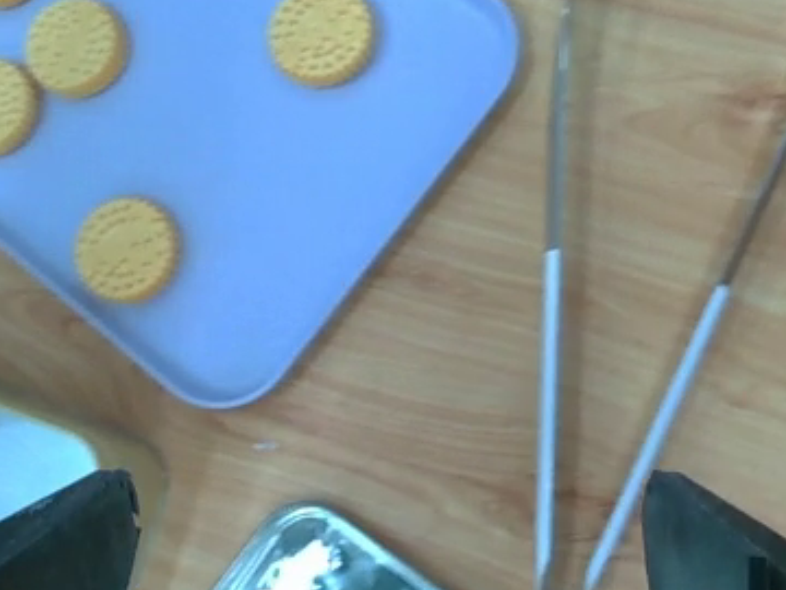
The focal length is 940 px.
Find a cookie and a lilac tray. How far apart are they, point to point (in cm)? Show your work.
Cookie: at (127, 248), depth ≈ 41.7 cm
Lilac tray: at (293, 171), depth ≈ 42.0 cm
Difference across the image ≈ 8.1 cm
Depth difference = 42.0 − 41.7 = 0.3 cm
Total distance = √(difference across the image² + depth difference²) = √(8.1² + 0.3²) = 8.1 cm
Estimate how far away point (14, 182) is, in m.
0.442
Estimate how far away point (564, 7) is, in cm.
41.3
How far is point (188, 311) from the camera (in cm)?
41.8
